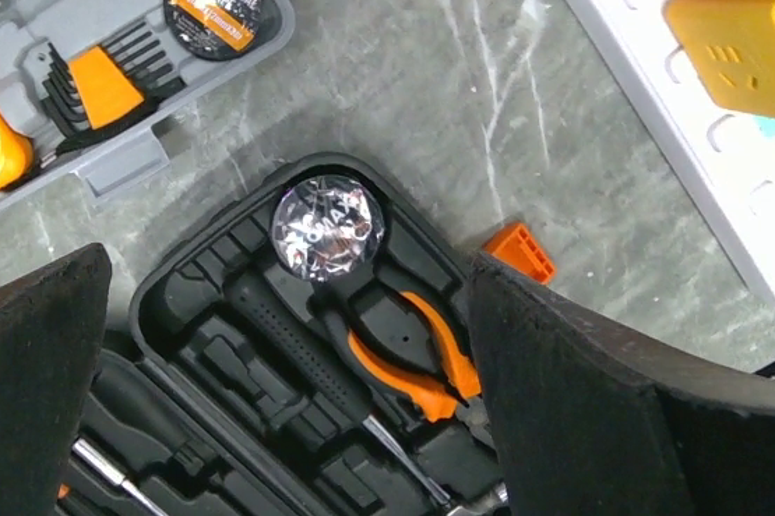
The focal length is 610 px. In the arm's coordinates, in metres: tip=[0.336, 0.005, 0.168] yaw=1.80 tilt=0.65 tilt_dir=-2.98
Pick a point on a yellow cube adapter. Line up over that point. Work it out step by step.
Yellow cube adapter: pixel (747, 23)
Spot straight below the gripper: (286, 162)
Error right in the image ≈ 0.169 m
Error up in the image ≈ 0.061 m
Image right, in the arm's axes = (cos(yaw), sin(yaw)) = (cos(1.80), sin(1.80)) = (-0.227, 0.974)
Image up, in the arm's axes = (-sin(yaw), cos(yaw)) = (-0.974, -0.227)
Move = error right × image right + error up × image up = 0.169 × (-0.227, 0.974) + 0.061 × (-0.974, -0.227) = (-0.098, 0.151) m
Target = tip + move = (0.336, 0.005) + (-0.098, 0.151) = (0.238, 0.156) m
Distance to move = √((-0.098)² + 0.151²) = 0.180 m
Lined up already (within 0.02 m)? 0.180 ≥ 0.02, so no
